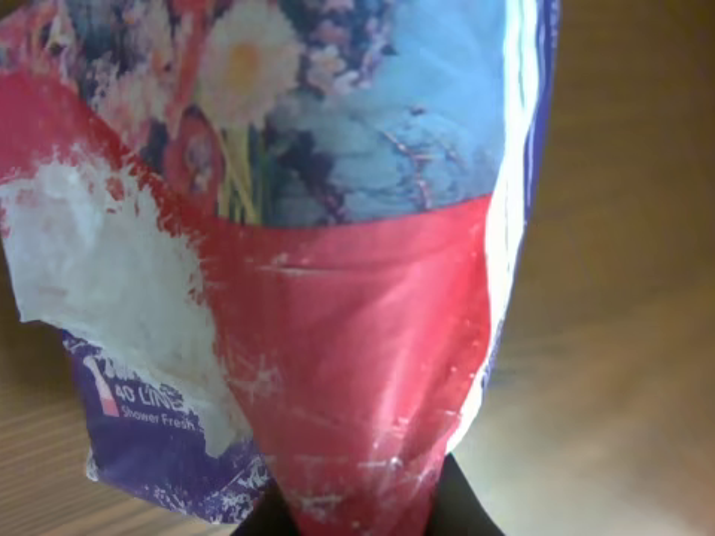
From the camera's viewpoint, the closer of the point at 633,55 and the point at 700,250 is the point at 633,55.
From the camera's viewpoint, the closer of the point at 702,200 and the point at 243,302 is the point at 243,302.
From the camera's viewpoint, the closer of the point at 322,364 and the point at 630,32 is the point at 322,364.
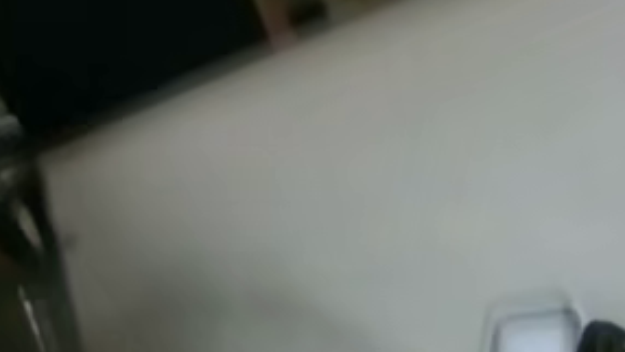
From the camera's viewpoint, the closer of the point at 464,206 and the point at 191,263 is the point at 464,206.
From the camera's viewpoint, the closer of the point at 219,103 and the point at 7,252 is the point at 7,252.
